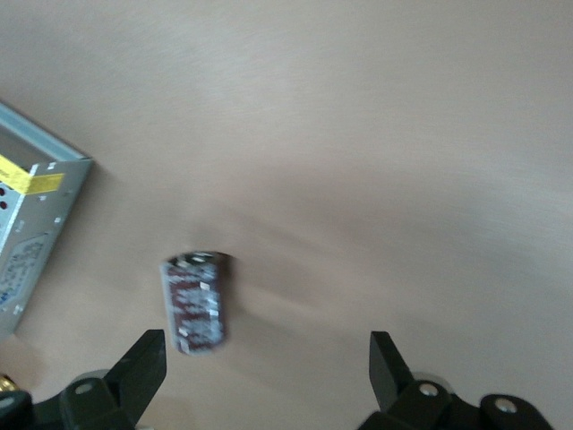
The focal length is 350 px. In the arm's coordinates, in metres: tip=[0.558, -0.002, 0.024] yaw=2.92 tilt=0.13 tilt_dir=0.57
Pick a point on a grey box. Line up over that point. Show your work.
Grey box: pixel (27, 233)
Spot straight below the gripper: (276, 318)
Gap right in the picture: about -0.120 m
Gap up in the picture: about 0.056 m
Picture right, in the arm's axes = (cos(yaw), sin(yaw)) = (cos(2.92), sin(2.92)) = (-0.976, 0.220)
Picture up, in the arm's axes = (-sin(yaw), cos(yaw)) = (-0.220, -0.976)
Move = gap right * picture right + gap up * picture up = -0.120 * (-0.976, 0.220) + 0.056 * (-0.220, -0.976) = (0.105, -0.081) m
New position = tip + move = (0.558, -0.002) + (0.105, -0.081) = (0.663, -0.083) m
Distance to move = sqrt(0.105^2 + (-0.081)^2) = 0.133 m
Lined up to begin with (within 0.02 m)? 0.133 >= 0.02, so no
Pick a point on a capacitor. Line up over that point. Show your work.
Capacitor: pixel (195, 302)
Spot straight below the gripper: (276, 318)
Gap right in the picture: about -0.035 m
Gap up in the picture: about 0.021 m
Picture right, in the arm's axes = (cos(yaw), sin(yaw)) = (cos(2.92), sin(2.92)) = (-0.976, 0.220)
Picture up, in the arm's axes = (-sin(yaw), cos(yaw)) = (-0.220, -0.976)
Move = gap right * picture right + gap up * picture up = -0.035 * (-0.976, 0.220) + 0.021 * (-0.220, -0.976) = (0.030, -0.028) m
New position = tip + move = (0.558, -0.002) + (0.030, -0.028) = (0.588, -0.030) m
Distance to move = sqrt(0.030^2 + (-0.028)^2) = 0.041 m
Lined up to begin with (within 0.02 m)? 0.041 >= 0.02, so no
